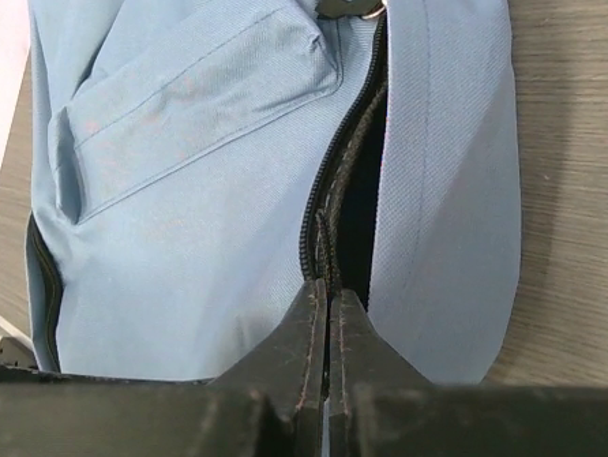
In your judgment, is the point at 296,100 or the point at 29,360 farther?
the point at 29,360

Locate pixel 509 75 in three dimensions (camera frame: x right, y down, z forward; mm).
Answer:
(76, -56, 192)

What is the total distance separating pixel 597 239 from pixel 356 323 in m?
0.172

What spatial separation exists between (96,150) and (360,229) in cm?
20.7

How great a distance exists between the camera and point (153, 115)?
0.284m

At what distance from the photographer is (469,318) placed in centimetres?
20.4

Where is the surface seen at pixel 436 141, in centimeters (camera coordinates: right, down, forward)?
(4.5, -2.9, 17.7)

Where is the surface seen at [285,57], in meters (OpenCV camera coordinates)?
(-0.007, -0.072, 0.225)

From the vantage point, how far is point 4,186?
0.659 metres

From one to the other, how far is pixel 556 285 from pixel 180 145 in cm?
19.5

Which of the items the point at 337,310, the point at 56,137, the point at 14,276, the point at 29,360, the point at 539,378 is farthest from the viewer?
the point at 14,276

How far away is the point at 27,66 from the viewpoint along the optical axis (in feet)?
2.205

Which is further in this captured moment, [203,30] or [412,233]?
[203,30]

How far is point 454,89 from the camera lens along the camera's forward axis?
0.182 m

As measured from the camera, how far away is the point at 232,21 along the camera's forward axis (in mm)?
241

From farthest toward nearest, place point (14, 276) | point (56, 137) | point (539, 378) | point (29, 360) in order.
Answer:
point (14, 276)
point (29, 360)
point (56, 137)
point (539, 378)

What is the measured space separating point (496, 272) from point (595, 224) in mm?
63

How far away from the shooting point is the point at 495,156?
0.193 m

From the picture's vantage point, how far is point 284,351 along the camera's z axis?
96mm

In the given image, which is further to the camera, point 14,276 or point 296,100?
point 14,276

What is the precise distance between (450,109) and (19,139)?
2.010ft

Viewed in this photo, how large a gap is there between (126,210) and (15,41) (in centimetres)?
54.1

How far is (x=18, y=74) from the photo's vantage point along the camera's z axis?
28.35 inches
